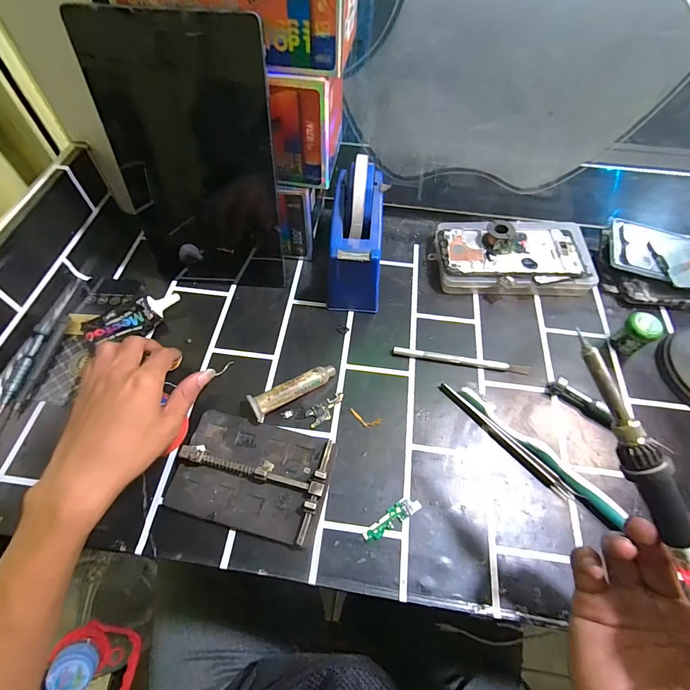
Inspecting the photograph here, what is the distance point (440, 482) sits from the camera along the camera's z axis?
0.324 metres

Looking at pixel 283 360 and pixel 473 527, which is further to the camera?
pixel 283 360

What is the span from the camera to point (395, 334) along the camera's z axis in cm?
40.8

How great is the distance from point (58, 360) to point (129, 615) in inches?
19.88

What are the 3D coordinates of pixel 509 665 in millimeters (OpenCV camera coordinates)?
(208, 407, 464)

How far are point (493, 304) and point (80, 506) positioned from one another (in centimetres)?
42.5

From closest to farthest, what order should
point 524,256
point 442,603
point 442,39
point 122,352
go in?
point 442,603 → point 122,352 → point 442,39 → point 524,256

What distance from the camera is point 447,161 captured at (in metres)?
0.445

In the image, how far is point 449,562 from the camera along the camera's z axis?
0.959ft

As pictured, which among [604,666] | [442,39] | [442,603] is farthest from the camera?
[442,39]

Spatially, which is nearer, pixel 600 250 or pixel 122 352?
pixel 122 352

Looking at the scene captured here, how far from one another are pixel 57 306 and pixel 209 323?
16.7cm

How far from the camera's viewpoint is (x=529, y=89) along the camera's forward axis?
378 millimetres

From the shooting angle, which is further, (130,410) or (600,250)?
(600,250)

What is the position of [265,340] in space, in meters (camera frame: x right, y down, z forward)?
(-0.085, -0.004, 0.399)

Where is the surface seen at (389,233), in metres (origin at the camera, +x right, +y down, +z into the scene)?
(0.058, -0.144, 0.492)

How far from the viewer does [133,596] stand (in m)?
0.622

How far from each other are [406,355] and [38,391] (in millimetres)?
365

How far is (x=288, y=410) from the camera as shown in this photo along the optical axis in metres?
0.354

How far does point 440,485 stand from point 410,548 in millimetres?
58

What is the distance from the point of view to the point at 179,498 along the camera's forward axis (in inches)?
11.97

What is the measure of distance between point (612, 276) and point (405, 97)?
310mm

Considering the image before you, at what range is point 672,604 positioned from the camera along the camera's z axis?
219mm
